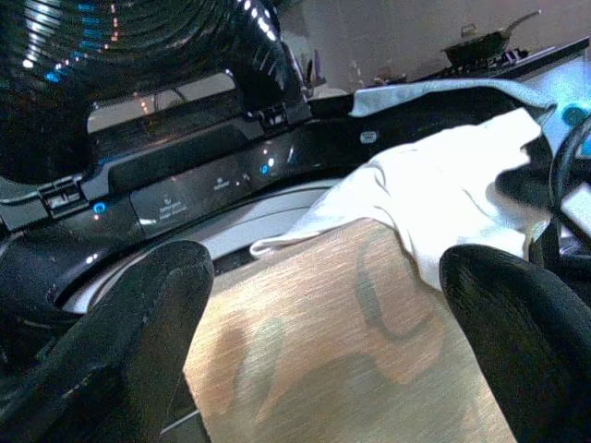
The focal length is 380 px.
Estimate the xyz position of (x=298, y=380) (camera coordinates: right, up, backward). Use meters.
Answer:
(0.000, -0.098, -0.224)

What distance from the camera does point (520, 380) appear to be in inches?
2.76

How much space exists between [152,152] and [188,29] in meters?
0.187

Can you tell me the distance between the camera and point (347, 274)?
234 millimetres

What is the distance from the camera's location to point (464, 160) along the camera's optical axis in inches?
11.58

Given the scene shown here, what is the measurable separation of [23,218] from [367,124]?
1.617 feet

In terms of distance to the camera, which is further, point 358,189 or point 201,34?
point 201,34

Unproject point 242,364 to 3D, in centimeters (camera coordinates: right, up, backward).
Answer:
(-3.2, -8.1, -20.7)

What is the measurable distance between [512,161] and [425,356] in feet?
0.572

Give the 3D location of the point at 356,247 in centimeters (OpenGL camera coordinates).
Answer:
(3.7, -1.9, -23.8)

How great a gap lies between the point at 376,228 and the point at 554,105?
0.773 ft

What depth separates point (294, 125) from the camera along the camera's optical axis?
67.2 cm

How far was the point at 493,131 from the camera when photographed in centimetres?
32.0

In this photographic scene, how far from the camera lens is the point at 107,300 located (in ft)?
0.227

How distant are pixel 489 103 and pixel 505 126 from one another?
6.9 centimetres

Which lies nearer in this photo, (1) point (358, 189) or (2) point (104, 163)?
(1) point (358, 189)

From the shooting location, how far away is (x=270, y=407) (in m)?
0.217

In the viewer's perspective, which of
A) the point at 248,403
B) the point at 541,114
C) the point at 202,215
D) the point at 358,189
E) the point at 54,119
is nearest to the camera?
the point at 248,403

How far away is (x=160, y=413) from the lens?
0.240ft

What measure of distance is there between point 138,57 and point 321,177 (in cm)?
34.2

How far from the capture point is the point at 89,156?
530 millimetres

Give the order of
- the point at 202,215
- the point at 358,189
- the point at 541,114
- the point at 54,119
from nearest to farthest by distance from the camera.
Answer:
the point at 358,189 < the point at 541,114 < the point at 54,119 < the point at 202,215
